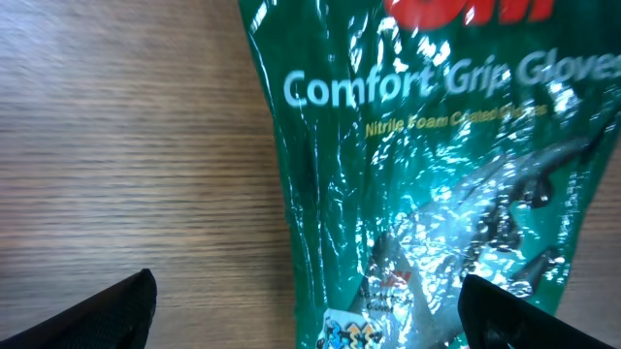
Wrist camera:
Which is further off, the point at (102, 331) or the point at (465, 136)?

The point at (465, 136)

Give me the direct distance from the point at (410, 48) to the point at (153, 28).

3.1 inches

Can you tell how far the point at (41, 71) is from the camera?

3.8 inches

i need the depth for the point at (264, 311)

5.7 inches

